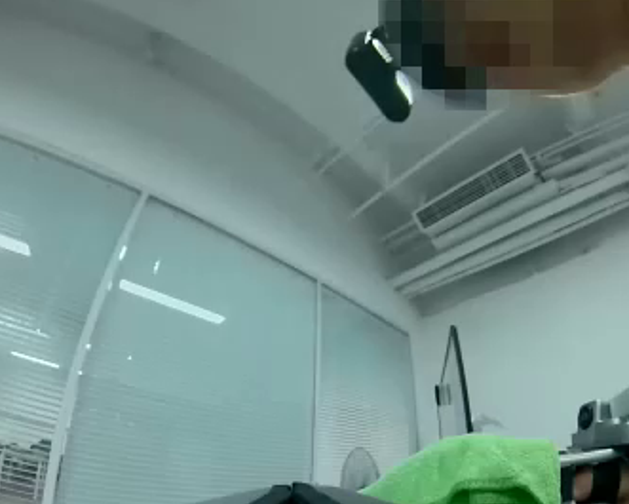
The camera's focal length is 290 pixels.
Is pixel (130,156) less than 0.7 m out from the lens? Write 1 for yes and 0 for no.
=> 0
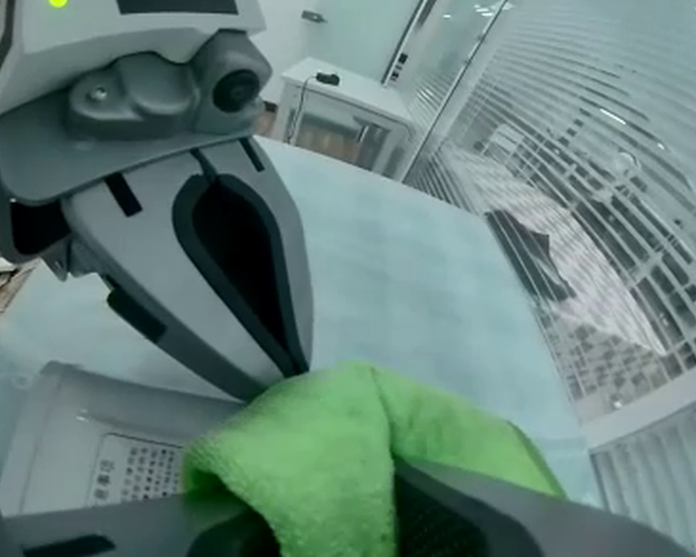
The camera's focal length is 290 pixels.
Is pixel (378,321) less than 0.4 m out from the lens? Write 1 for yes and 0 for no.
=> 1
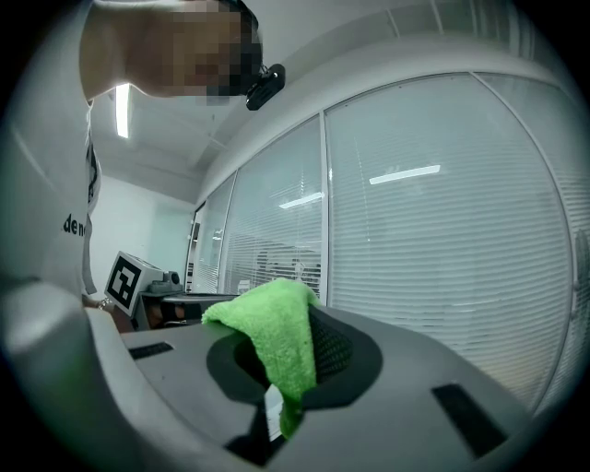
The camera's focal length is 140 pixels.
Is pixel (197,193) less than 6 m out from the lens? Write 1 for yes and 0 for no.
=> 1
